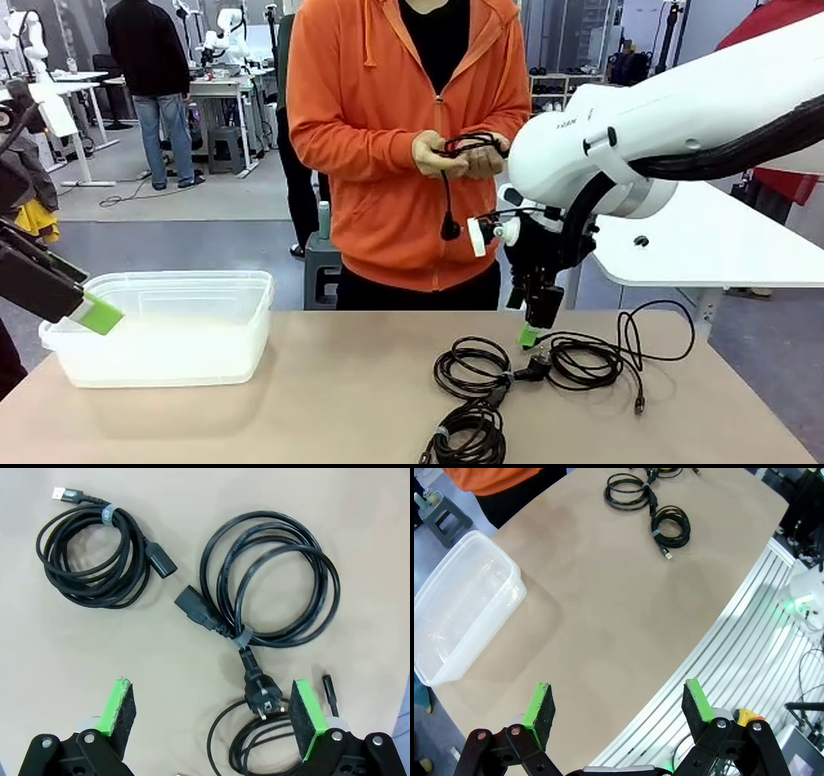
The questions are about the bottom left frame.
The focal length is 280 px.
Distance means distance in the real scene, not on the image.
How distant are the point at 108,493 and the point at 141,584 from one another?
0.334ft

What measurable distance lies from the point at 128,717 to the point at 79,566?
0.651 feet

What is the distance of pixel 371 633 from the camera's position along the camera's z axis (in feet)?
0.938

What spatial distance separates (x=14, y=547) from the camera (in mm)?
262

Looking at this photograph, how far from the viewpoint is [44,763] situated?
0.076 m

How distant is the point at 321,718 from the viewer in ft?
0.338

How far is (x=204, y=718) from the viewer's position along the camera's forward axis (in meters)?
0.304

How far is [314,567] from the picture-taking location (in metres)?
0.263

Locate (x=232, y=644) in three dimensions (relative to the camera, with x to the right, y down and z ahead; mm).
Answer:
(28, 23, 287)

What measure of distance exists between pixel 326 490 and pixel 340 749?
0.857 ft

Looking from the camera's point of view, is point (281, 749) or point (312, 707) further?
point (281, 749)

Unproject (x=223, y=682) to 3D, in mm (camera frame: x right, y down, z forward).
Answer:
(19, 65, 295)

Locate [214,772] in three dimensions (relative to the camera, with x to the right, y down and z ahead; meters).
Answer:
(0.012, 0.188, 0.321)

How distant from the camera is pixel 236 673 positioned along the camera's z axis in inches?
11.53

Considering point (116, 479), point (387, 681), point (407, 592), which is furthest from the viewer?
point (387, 681)

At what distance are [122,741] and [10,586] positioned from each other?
0.867 feet

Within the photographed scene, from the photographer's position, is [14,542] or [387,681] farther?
[387,681]

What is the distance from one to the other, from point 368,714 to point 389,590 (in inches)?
6.24

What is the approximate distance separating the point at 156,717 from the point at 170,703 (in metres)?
0.024

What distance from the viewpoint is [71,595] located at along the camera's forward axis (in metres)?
0.231

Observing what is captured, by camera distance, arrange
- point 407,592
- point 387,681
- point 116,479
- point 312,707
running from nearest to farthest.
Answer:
1. point 312,707
2. point 116,479
3. point 407,592
4. point 387,681

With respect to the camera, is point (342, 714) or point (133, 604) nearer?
point (133, 604)

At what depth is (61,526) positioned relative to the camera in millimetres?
234
